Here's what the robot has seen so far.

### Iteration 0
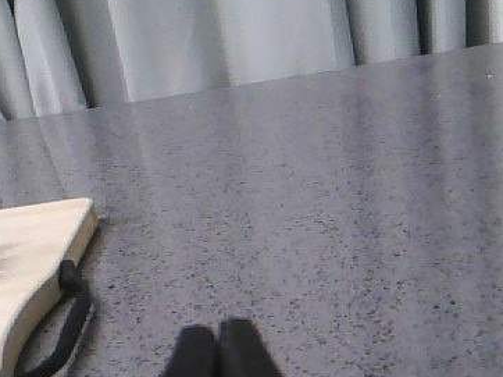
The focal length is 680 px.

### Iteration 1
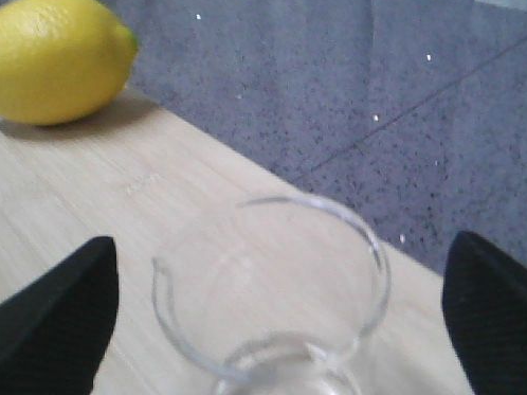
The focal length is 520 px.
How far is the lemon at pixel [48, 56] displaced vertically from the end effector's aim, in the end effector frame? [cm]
1.7 centimeters up.

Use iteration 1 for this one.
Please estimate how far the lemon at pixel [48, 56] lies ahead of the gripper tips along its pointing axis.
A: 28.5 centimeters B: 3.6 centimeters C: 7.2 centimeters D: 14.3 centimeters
D: 14.3 centimeters

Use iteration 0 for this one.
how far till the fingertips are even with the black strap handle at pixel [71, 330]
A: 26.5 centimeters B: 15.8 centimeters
B: 15.8 centimeters

